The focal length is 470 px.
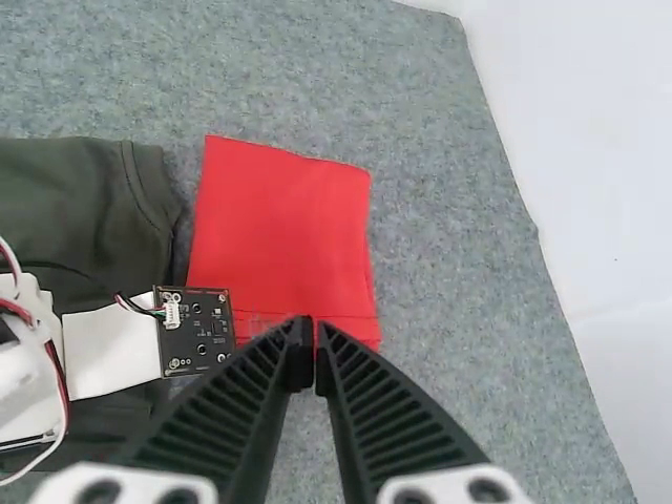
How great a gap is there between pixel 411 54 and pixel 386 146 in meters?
0.15

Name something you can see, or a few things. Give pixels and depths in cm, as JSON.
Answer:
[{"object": "folded red shirt", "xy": [285, 236], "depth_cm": 35.3}]

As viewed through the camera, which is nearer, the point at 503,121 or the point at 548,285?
the point at 548,285

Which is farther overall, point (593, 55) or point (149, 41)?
point (593, 55)

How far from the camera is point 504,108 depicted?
57.1 cm

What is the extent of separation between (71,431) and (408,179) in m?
0.35

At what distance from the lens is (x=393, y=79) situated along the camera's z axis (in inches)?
20.36

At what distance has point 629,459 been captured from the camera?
46.1cm

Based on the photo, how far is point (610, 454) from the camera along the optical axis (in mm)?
466

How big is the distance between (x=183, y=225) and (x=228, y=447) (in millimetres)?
284

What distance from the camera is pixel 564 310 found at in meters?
0.51

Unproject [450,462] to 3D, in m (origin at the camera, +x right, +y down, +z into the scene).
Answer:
(0.018, 0.037, 0.083)

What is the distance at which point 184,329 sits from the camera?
194 millimetres

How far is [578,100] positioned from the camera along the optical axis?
1.613ft

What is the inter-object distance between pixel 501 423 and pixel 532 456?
0.04m

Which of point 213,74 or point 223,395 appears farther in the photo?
point 213,74

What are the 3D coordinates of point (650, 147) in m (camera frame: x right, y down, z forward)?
(0.278, -0.096, 0.434)

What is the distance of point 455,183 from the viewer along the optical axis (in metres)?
0.50
